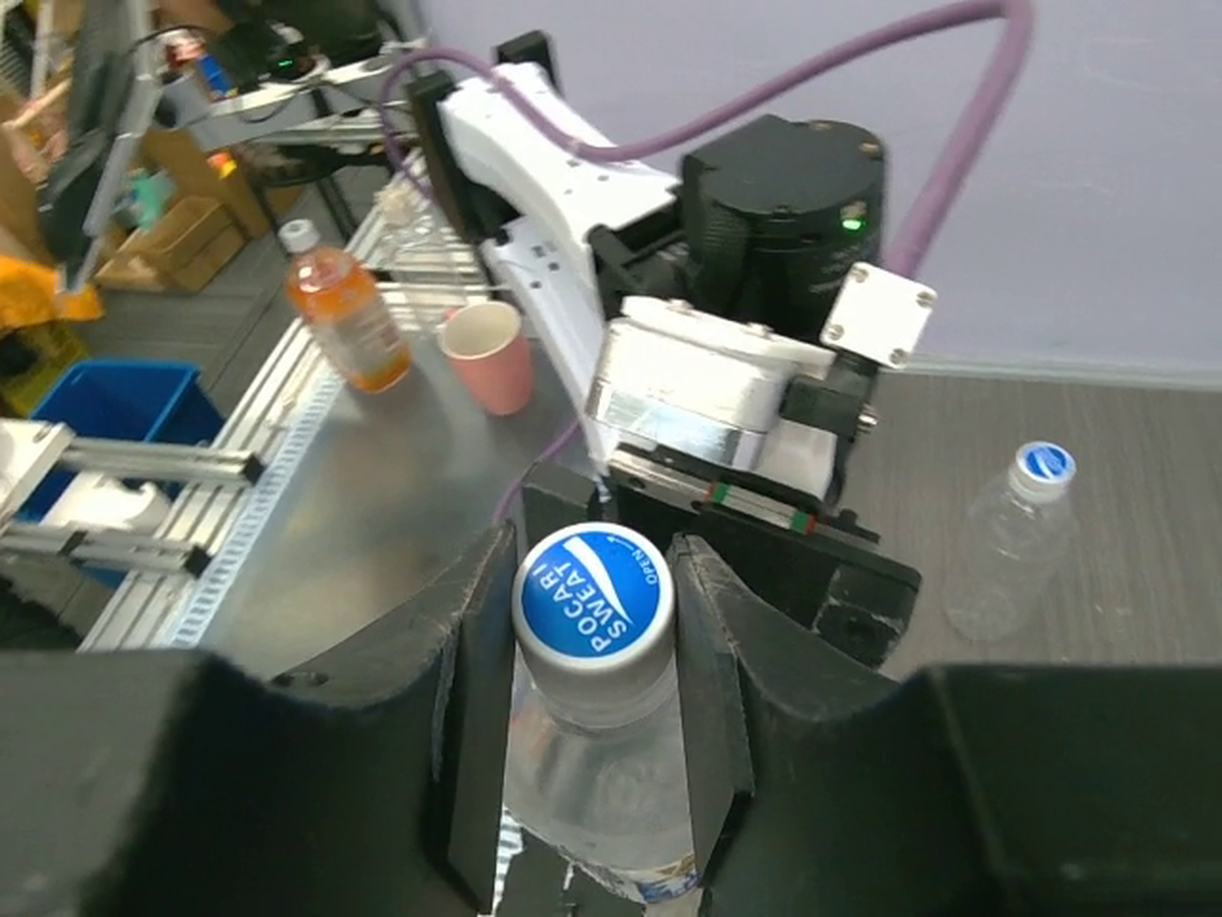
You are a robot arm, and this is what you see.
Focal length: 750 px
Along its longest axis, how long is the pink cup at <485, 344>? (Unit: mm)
Maybe 117 millimeters.
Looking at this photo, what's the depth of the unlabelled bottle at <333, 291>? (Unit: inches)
Approximately 29.8 inches.
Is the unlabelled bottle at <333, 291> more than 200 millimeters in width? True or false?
false
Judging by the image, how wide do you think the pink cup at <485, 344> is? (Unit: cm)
7.6 centimeters
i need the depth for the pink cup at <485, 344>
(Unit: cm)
Estimated at 78.8 centimeters.
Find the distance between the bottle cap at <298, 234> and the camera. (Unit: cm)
About 73.3 centimeters from the camera.
